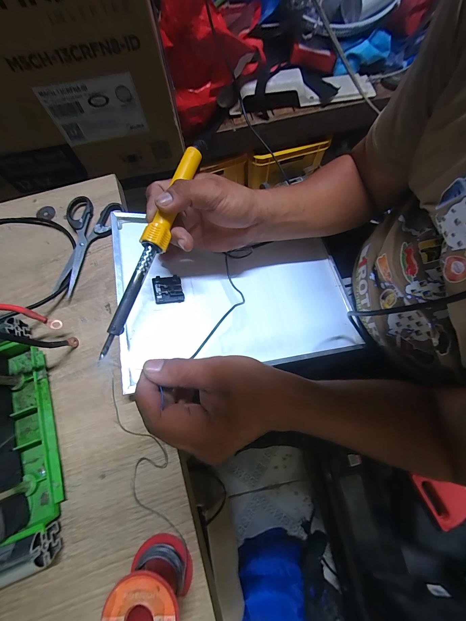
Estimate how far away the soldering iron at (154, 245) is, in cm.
23.9
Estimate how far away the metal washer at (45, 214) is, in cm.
35.1
